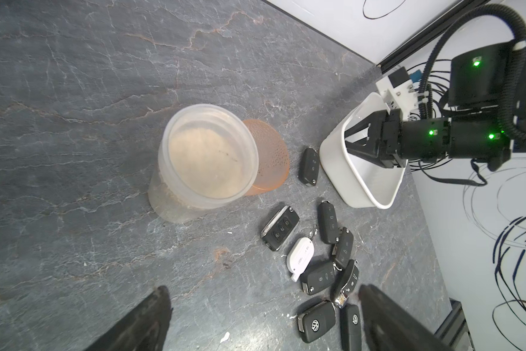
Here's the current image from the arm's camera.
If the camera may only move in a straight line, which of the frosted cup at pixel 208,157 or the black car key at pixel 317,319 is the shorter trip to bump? the frosted cup
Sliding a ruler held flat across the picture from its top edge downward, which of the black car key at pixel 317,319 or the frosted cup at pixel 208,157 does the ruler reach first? the frosted cup
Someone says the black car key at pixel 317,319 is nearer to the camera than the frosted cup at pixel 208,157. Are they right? no
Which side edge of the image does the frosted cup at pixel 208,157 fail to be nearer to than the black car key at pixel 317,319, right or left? right
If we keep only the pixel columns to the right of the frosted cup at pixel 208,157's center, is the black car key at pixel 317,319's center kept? yes
